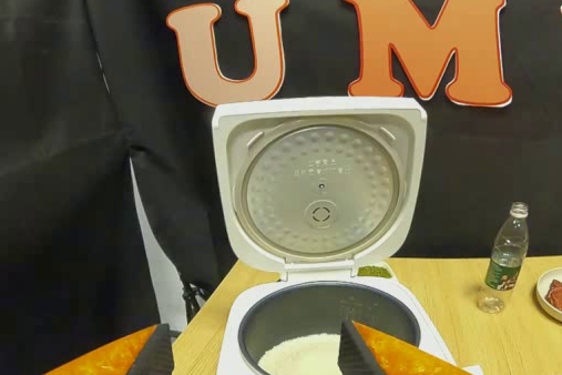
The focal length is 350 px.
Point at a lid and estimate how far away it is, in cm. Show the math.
Pixel: (318, 153)
Edges: (220, 187), (418, 179)
Span in pixels = √((418 − 220)² + (187 − 179)²) = 198 px
Real span ≈ 23.7 cm
Depth = focal length × real span / span in pixels = 350 × 23.7 / 198 = 41.9 cm
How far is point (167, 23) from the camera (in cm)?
83.9
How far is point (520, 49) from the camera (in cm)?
51.6
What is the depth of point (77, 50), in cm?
83.5
